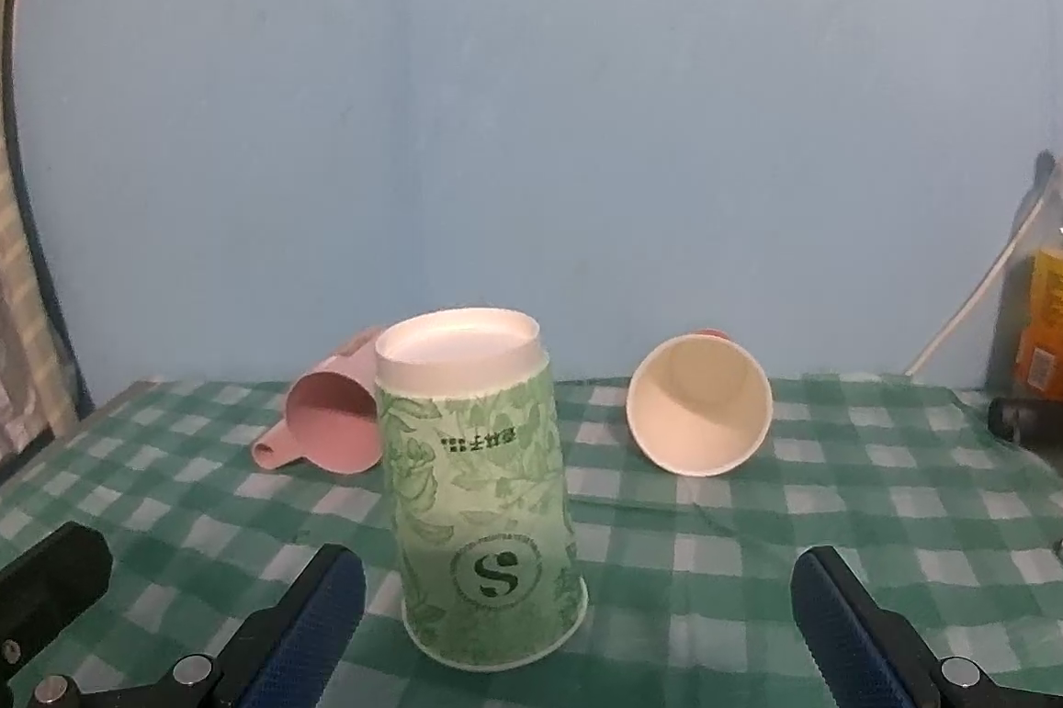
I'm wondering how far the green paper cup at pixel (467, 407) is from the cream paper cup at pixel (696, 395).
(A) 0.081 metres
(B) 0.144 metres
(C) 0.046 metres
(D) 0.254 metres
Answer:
(D)
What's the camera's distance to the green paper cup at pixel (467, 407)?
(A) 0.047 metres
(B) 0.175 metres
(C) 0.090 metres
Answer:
(B)
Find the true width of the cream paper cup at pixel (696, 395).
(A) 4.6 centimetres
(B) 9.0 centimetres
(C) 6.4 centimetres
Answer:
(B)
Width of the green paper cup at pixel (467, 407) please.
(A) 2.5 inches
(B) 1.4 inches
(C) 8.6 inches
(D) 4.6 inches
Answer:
(A)
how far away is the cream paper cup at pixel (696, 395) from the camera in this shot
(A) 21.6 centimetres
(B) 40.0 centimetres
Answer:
(B)
